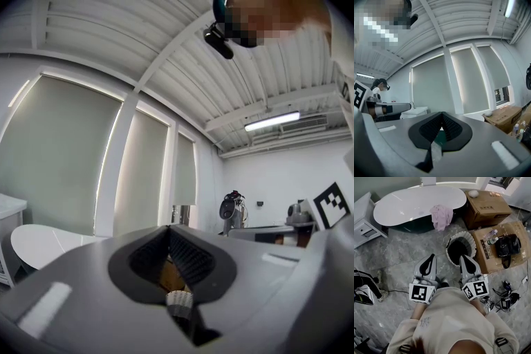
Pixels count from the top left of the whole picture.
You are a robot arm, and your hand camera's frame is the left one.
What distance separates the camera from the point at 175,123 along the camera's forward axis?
187.6 cm

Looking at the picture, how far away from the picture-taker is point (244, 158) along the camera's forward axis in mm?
2857

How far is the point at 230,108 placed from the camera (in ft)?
5.687

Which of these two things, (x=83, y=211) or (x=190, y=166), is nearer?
(x=83, y=211)

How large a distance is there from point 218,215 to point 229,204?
3.368ft

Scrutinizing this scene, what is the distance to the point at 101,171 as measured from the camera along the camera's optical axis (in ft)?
3.651

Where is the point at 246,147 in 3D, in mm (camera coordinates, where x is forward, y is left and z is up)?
(2492, -1874, 785)

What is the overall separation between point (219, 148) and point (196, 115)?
1.467 meters

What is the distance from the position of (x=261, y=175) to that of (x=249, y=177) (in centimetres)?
34.8

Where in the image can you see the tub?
(44, 242)

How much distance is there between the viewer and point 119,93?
3.906ft

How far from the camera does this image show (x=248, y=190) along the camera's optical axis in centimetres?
261.4

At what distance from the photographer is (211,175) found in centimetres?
262.6

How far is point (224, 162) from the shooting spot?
332.4cm

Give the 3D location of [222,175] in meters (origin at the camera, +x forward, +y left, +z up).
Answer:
(3.103, -1.398, 0.053)

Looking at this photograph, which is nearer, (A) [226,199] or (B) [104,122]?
(B) [104,122]

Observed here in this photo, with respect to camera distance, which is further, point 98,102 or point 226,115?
point 226,115

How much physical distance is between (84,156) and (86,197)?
1.665ft
